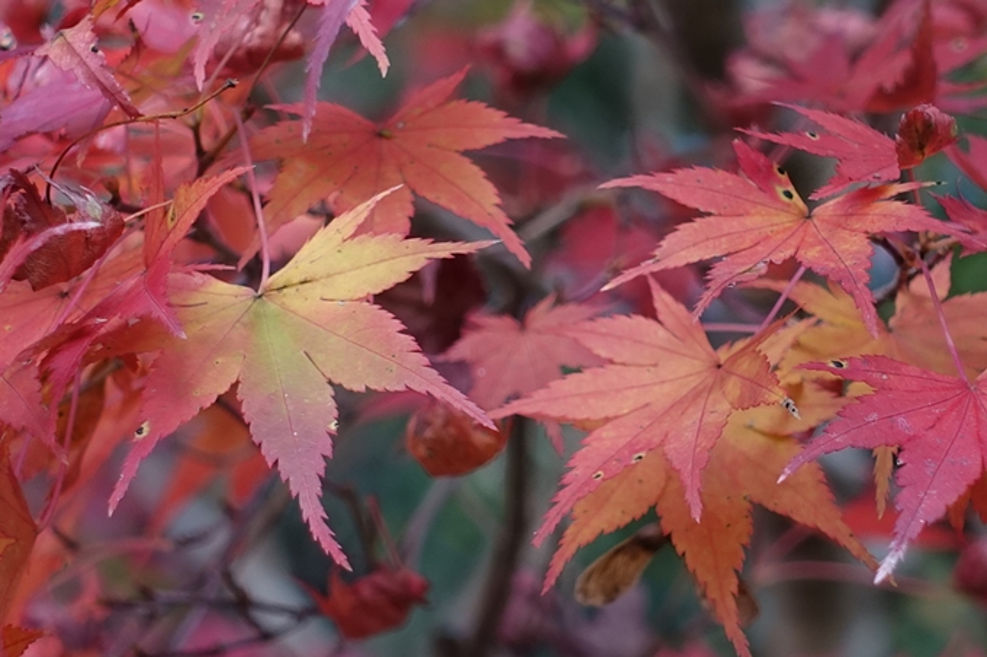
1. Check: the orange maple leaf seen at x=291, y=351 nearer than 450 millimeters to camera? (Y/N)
Y
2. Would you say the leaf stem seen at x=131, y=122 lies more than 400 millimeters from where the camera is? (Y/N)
N
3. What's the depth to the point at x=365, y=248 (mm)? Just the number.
212
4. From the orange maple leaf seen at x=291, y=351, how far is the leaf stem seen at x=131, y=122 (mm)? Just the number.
45
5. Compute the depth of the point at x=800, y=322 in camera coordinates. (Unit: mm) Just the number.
228
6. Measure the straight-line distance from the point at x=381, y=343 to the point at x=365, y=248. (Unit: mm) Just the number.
17
